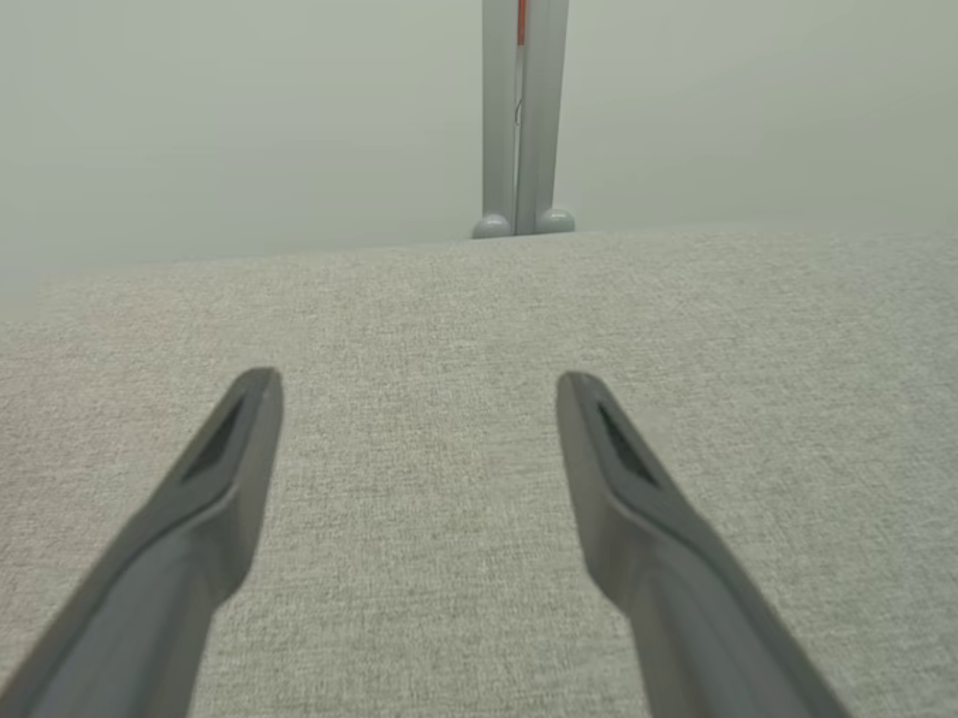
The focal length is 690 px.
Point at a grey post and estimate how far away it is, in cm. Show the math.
Position in the image: (538, 51)
Edges: (481, 53), (565, 54)
Size in pixels = √((565 - 481)² + (54 - 53)²) = 84 px
Physical size ≈ 7.6 cm
Depth = focal length · physical size / size in pixels = 690 · 7.6 / 84 = 62.4 cm
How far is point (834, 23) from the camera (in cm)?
62.6
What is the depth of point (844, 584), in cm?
18.1
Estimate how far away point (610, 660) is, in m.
0.169
